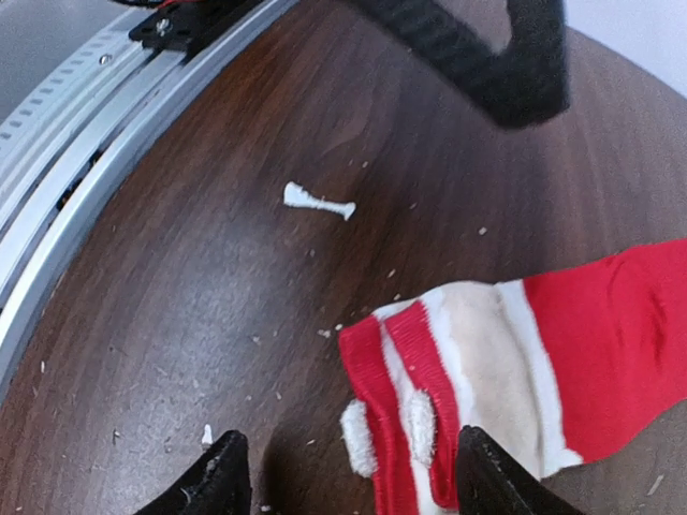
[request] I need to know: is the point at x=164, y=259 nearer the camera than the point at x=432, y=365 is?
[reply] No
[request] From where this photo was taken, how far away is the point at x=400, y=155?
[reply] 6.8 inches
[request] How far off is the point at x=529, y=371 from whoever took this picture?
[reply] 4.5 inches
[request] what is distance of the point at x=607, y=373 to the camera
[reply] 4.6 inches
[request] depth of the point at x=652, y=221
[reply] 6.8 inches
